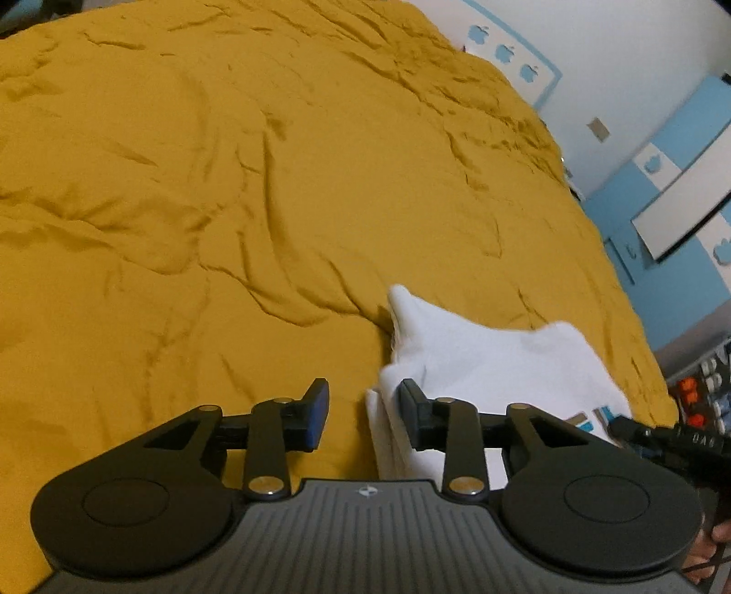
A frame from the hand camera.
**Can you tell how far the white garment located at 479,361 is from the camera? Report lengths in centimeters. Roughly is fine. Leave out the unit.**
21

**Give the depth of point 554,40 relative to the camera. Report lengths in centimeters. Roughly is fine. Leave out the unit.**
115

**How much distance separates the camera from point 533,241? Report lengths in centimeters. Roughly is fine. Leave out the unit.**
48

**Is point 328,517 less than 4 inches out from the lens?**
yes

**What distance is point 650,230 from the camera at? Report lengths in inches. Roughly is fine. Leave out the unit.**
53

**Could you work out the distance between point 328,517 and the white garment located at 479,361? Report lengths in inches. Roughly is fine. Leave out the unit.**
7

